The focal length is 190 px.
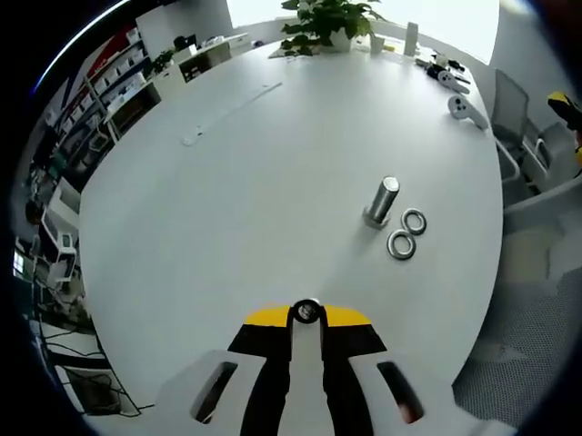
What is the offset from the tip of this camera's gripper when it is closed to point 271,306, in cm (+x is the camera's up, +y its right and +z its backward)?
(-3.7, -3.0, -5.9)

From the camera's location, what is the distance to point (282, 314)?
0.10 m

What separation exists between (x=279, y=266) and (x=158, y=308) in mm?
186

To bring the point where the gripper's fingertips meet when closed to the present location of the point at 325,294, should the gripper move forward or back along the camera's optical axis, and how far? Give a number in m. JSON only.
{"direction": "forward", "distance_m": 0.060}

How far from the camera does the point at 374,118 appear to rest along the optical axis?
30.4 cm

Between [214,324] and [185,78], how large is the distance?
10.660ft

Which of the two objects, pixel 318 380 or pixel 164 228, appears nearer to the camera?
pixel 318 380

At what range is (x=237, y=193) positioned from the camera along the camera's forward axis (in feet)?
0.83

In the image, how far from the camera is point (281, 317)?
92 millimetres

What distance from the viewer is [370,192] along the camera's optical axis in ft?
0.76

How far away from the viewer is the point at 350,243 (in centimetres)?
20.5

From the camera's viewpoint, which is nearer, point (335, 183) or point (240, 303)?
point (240, 303)

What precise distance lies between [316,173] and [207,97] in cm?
47.7

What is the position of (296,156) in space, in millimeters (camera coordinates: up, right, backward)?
(95, -9, -271)

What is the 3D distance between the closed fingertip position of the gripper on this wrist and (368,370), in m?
0.08

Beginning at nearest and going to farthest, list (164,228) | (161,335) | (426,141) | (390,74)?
(161,335)
(164,228)
(426,141)
(390,74)

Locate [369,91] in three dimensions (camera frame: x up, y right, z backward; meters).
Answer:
(0.309, 0.157, -0.359)

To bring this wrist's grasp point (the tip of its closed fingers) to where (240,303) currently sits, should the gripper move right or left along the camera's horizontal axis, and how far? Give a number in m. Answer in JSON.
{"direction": "left", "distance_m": 0.065}

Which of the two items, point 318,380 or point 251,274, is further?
point 251,274

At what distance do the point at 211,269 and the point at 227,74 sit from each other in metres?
0.72

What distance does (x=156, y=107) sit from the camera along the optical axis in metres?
0.54

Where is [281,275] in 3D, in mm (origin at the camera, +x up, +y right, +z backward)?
(-57, -23, -197)

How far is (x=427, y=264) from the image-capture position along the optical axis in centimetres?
18.3

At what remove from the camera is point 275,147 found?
0.29 m

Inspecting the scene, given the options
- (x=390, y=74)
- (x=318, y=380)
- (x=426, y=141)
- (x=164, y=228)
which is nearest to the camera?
(x=318, y=380)

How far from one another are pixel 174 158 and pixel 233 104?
197 millimetres

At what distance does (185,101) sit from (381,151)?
648 mm
